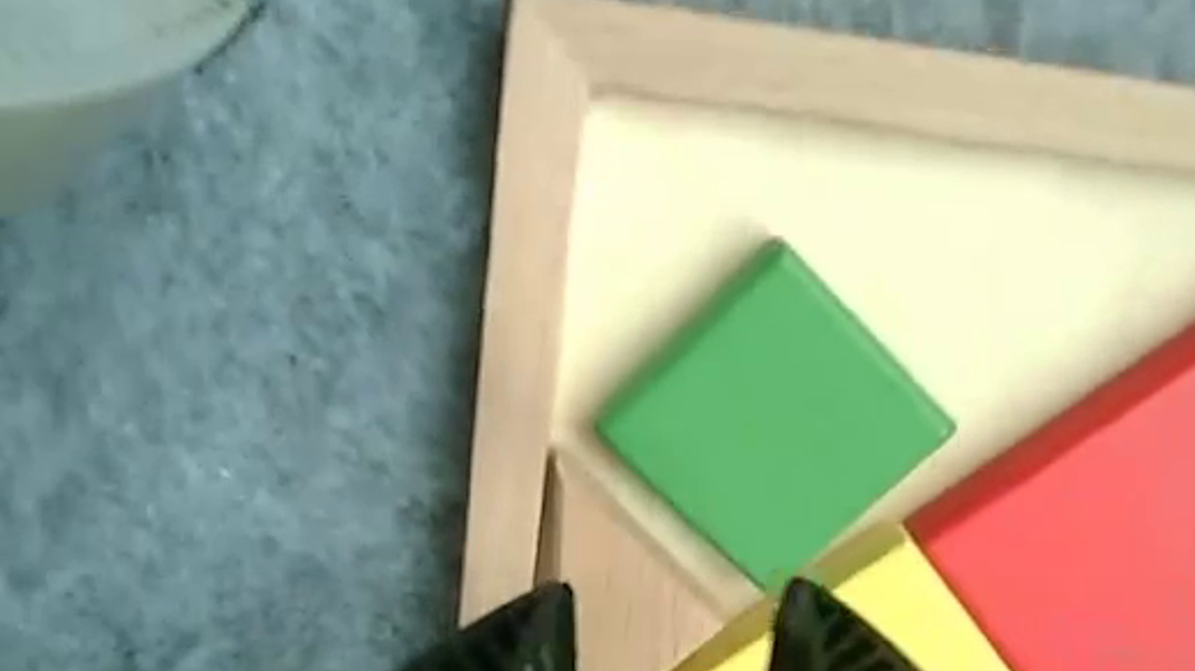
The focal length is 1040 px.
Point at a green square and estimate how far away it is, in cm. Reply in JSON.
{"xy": [773, 420], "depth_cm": 13.8}
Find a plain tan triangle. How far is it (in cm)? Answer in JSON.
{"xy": [642, 616], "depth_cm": 15.1}
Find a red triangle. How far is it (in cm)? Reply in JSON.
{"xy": [1103, 545], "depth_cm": 14.5}
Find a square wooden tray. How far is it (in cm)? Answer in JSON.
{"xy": [753, 125], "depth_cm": 13.2}
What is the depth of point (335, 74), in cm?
13.2
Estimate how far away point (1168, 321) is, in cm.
14.2
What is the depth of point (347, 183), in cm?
13.6
